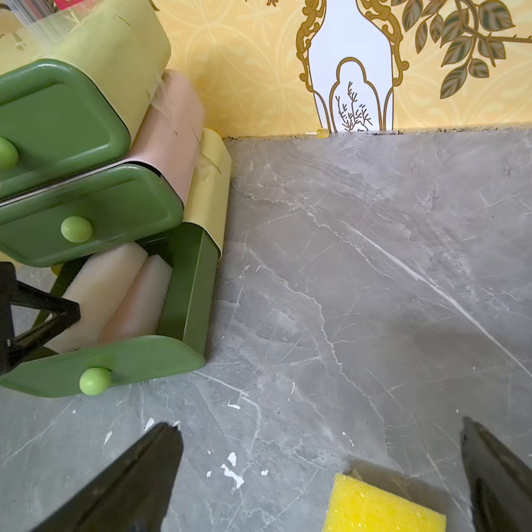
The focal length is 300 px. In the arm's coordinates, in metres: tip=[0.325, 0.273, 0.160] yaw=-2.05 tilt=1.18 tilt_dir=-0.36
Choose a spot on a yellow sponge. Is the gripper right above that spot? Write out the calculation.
Yellow sponge: pixel (383, 507)
Going straight down, the gripper lands at: (368, 490)
Error right in the picture ≈ 0.009 m
Error up in the picture ≈ -0.008 m
Picture right, in the arm's axes = (cos(yaw), sin(yaw)) = (cos(-2.05), sin(-2.05)) = (-0.461, -0.887)
Picture up, in the arm's axes = (-sin(yaw), cos(yaw)) = (0.887, -0.461)
Move = error right × picture right + error up × picture up = 0.009 × (-0.461, -0.887) + (-0.008) × (0.887, -0.461) = (-0.011, -0.004) m
Goal = tip + move = (0.325, 0.273) + (-0.011, -0.004) = (0.314, 0.269) m
Length of the move = √((-0.011)² + (-0.004)²) = 0.012 m
Lined up (within 0.02 m)? 0.012 < 0.02, so yes
